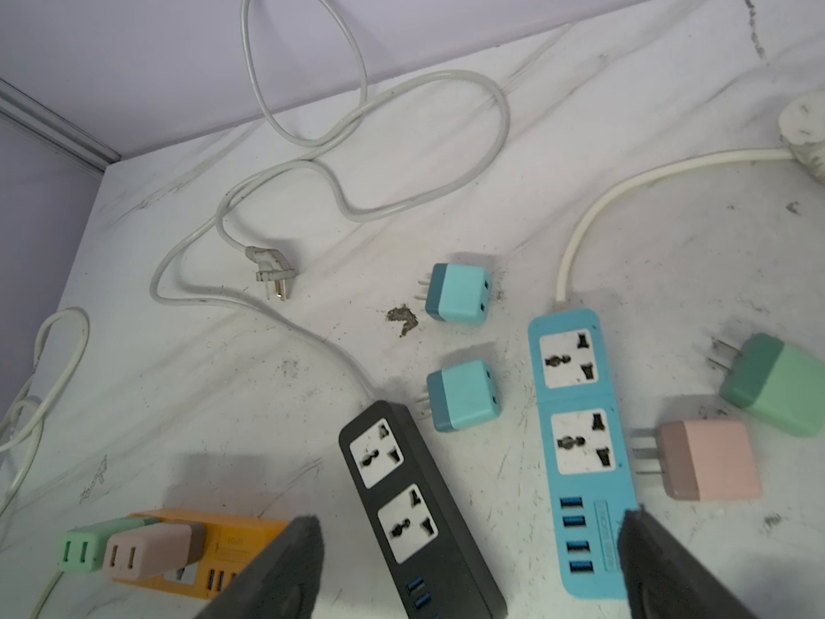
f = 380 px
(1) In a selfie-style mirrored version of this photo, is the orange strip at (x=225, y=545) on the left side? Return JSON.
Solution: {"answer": "no"}
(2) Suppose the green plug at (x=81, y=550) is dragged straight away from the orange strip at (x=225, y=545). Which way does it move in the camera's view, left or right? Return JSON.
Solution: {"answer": "left"}
